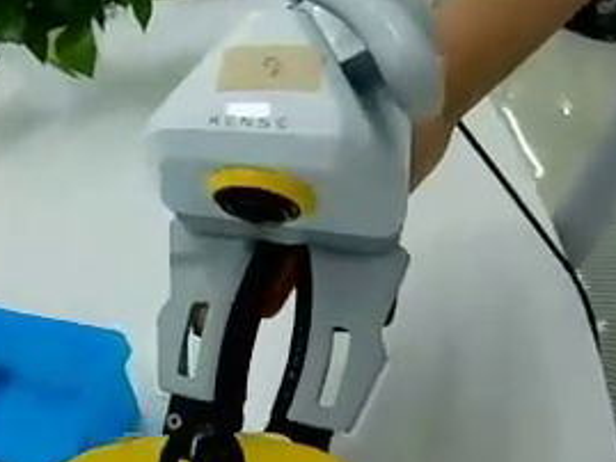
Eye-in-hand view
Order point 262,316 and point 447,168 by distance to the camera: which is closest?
Point 262,316.
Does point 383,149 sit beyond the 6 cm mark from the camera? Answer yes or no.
Yes.
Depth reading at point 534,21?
About 19.6 cm.
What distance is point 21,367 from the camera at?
About 24.3 cm.
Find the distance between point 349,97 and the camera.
About 11.3 cm.
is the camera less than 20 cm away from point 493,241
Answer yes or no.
No.
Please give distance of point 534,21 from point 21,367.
About 33.4 cm.
